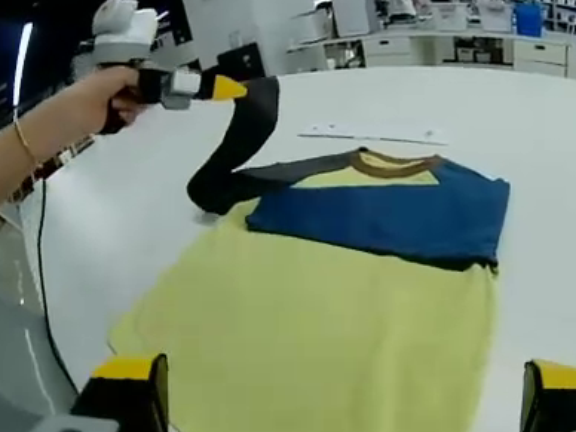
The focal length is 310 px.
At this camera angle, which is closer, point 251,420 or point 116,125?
point 251,420

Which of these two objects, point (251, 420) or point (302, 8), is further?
point (302, 8)

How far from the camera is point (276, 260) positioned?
0.334 meters

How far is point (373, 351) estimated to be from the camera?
0.216 meters

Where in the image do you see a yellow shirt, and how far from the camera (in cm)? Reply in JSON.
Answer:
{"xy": [321, 358], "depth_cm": 22.6}

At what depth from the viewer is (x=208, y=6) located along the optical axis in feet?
8.738

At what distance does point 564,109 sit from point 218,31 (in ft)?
10.339

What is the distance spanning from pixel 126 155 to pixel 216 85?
2.743 ft

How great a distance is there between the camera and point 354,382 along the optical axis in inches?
7.91

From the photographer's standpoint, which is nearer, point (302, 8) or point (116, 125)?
point (116, 125)

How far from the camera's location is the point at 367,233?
0.320m

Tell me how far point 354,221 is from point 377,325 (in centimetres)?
13.6

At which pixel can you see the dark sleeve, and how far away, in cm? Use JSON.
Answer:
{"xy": [235, 152], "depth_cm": 38.2}

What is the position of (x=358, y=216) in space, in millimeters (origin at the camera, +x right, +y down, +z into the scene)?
(80, 0, 349)

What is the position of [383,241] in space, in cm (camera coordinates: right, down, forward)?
(9.6, 2.6, 30.4)

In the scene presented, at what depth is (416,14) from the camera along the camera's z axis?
3445mm

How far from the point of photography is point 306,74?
1.177m

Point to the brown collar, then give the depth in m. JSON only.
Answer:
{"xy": [388, 162], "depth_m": 0.433}

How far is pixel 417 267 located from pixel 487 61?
481.1 centimetres

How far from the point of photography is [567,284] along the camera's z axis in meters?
0.188
